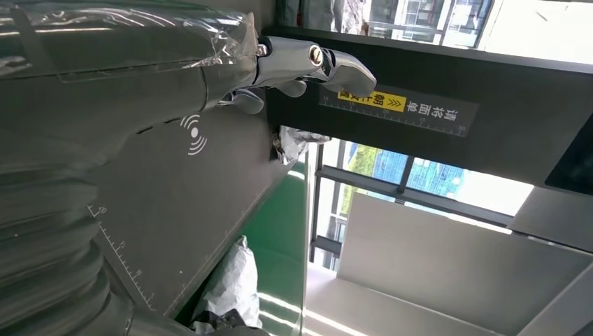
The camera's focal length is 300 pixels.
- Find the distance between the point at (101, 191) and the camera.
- Approx. 25.2 centimetres
